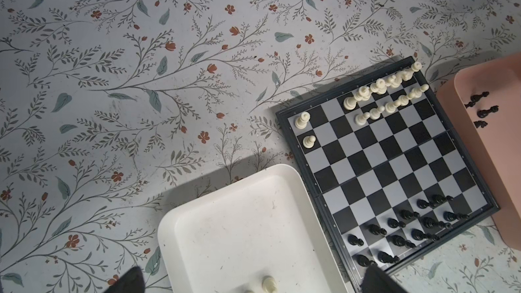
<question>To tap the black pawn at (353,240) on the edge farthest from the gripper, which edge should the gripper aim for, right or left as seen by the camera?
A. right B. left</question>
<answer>A. right</answer>
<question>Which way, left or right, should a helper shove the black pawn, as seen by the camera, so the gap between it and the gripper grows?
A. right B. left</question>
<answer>A. right</answer>
